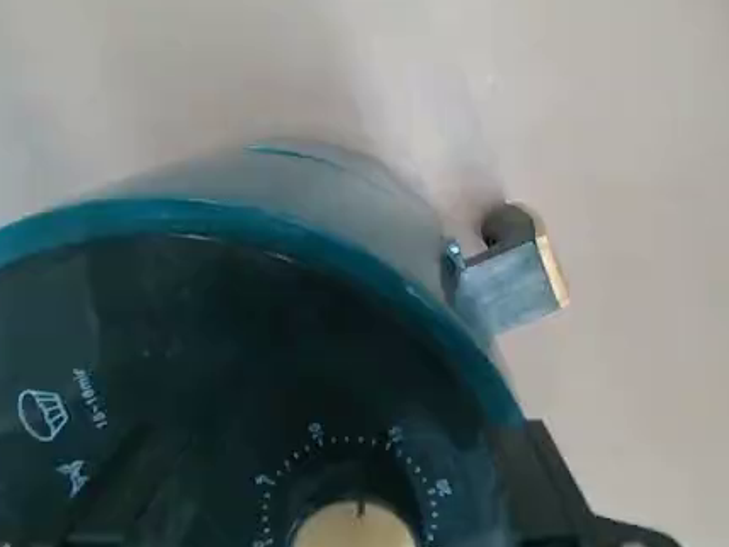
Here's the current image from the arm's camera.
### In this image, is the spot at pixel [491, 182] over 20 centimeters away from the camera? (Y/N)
Y

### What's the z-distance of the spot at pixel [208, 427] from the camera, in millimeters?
approximately 178 millimeters

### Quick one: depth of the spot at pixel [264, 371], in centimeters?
approximately 17.5 centimeters

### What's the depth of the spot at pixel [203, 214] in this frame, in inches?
approximately 6.6 inches

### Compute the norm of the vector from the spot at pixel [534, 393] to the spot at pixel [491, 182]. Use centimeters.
approximately 14.9 centimeters

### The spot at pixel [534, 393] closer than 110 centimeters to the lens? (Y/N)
Y

